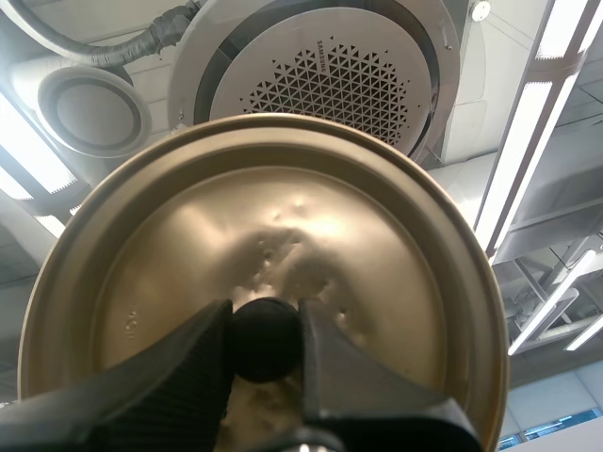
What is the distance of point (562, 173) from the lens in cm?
209.6

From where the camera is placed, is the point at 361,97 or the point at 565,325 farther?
the point at 565,325

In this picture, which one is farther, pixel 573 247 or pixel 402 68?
pixel 573 247

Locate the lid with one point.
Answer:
(284, 217)

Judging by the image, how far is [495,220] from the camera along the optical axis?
6.497 feet

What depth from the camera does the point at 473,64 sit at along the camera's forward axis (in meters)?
1.304

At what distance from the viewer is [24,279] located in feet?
7.914

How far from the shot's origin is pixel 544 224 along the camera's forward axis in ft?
7.993

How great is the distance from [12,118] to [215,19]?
2.257 ft

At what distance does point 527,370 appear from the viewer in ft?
16.275

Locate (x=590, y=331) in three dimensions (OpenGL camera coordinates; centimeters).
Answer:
(364.7, -138.6, -468.9)

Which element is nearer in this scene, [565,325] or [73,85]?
[73,85]

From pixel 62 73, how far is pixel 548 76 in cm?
163.7

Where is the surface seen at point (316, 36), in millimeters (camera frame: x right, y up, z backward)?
(22, 532, -1026)

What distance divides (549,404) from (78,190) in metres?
5.816

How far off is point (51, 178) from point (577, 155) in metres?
2.651

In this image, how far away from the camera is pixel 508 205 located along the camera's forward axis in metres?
1.883

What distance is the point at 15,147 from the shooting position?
3.732 feet
